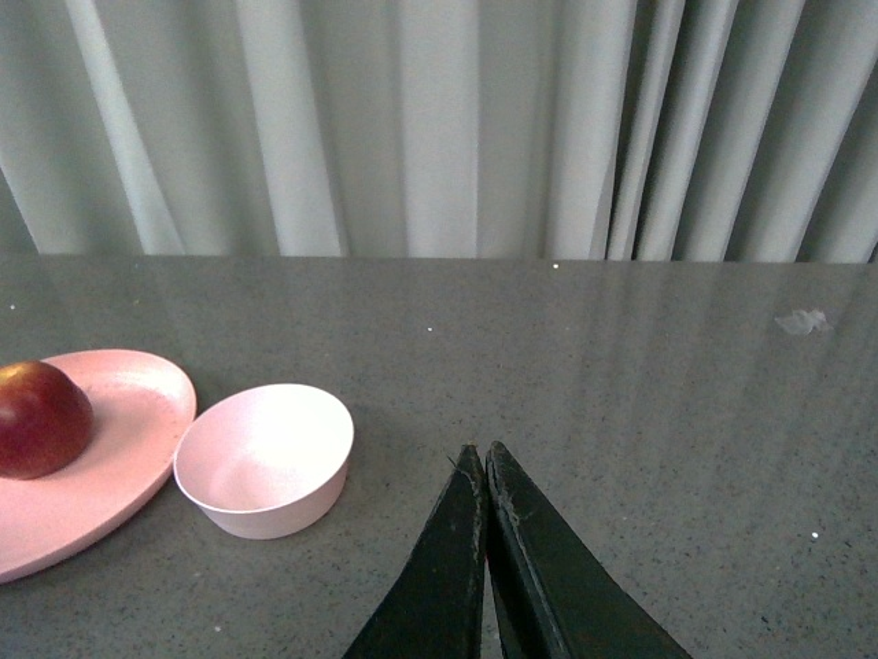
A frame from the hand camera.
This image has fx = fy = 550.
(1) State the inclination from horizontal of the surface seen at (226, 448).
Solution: 53 degrees
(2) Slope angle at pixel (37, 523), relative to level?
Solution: 1 degree
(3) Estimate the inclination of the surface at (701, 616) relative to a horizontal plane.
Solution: 0 degrees
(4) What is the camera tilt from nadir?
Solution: 58 degrees
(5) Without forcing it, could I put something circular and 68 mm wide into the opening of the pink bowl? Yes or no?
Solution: Yes
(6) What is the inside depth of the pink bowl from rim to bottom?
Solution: 38 mm
